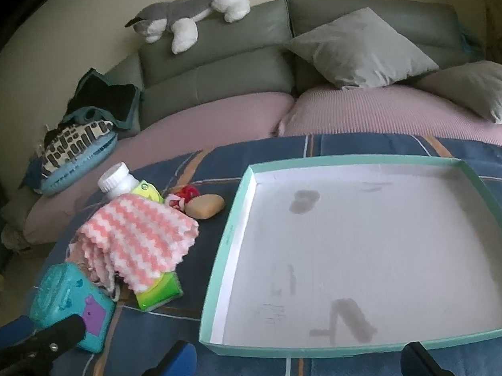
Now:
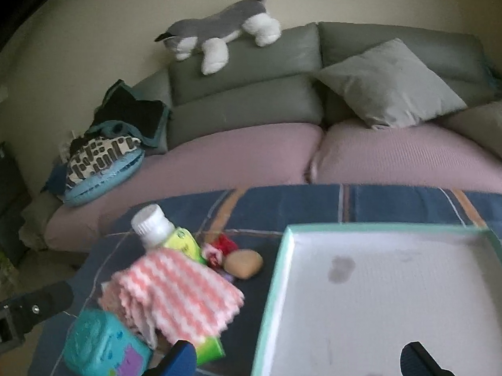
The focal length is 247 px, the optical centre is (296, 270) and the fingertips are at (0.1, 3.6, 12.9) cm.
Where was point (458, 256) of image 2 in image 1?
[431, 186]
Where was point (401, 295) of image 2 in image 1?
[370, 221]
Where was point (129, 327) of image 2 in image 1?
[92, 281]
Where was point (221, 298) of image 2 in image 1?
[175, 228]
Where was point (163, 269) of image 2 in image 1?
[122, 213]
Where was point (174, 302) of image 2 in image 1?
[131, 241]
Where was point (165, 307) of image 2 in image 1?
[123, 247]
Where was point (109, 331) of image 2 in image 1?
[69, 278]
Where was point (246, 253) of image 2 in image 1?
[208, 196]
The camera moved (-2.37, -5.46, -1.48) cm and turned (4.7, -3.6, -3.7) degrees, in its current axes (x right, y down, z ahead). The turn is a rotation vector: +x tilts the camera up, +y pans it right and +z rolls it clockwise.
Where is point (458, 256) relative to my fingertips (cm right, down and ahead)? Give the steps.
In image 1: (431, 186)
Lens distortion: too large to triangulate
Depth by eye ≈ 27.9 cm
Right of the camera ≈ 21.7 cm
Down from the camera ≈ -1.8 cm
Offset = (right, down, depth) − fingertips = (21.7, -1.8, 27.9) − (0.1, 3.6, 12.9) = (21.6, -5.4, 15.0) cm
Between the fingers? no
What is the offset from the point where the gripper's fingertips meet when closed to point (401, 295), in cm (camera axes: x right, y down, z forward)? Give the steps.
In image 1: (370, 221)
Lens distortion: too large to triangulate
Depth by eye ≈ 25.9 cm
Right of the camera ≈ 11.8 cm
Down from the camera ≈ 2.9 cm
Offset = (right, down, depth) − fingertips = (11.8, 2.9, 25.9) − (0.1, 3.6, 12.9) = (11.7, -0.7, 13.0) cm
Between the fingers? no
